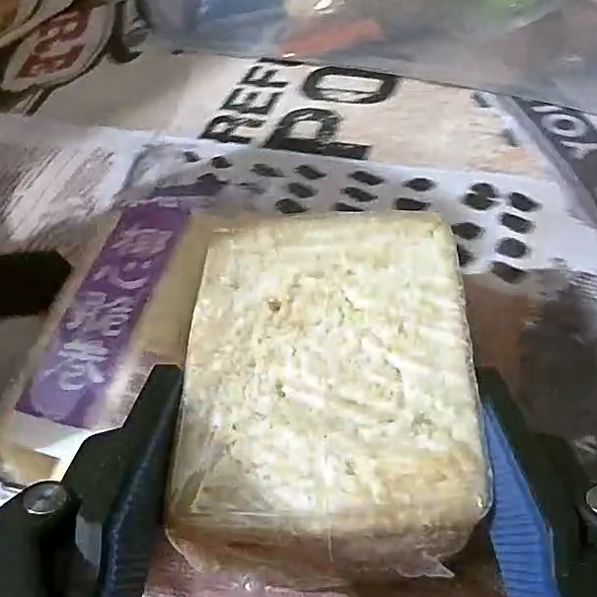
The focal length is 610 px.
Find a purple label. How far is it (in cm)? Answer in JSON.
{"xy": [94, 330], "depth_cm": 14.0}
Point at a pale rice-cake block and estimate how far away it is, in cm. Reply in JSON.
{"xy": [330, 454], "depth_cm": 9.7}
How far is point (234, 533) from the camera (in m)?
0.09
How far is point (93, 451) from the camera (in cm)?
8.7
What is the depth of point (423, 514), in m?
0.09
